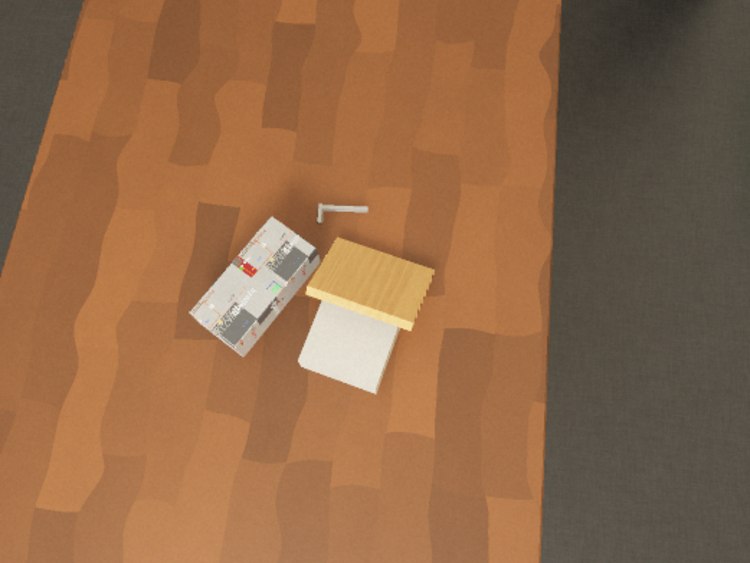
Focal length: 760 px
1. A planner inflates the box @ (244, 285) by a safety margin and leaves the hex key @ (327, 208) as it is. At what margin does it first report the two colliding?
2.9 centimeters.
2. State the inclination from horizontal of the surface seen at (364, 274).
33°.
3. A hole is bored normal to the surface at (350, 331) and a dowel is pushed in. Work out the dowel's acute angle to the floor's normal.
0°.
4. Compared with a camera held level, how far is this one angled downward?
73°.
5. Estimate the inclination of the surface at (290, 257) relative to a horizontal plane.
0°.
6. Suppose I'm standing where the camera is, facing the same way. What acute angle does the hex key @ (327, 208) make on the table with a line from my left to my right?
3°.
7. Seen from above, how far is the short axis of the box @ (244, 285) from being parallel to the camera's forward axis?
53°.
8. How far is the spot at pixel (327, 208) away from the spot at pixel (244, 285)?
12.3 centimeters.
